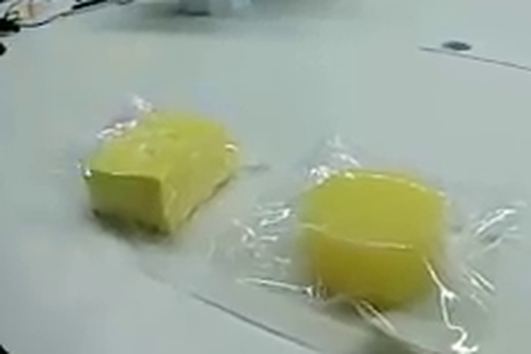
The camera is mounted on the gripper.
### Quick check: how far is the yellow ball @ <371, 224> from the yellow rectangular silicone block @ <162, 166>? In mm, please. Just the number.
138

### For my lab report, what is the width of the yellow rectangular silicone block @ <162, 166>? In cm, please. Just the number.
9.6

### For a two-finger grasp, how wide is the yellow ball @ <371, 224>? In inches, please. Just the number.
2.8

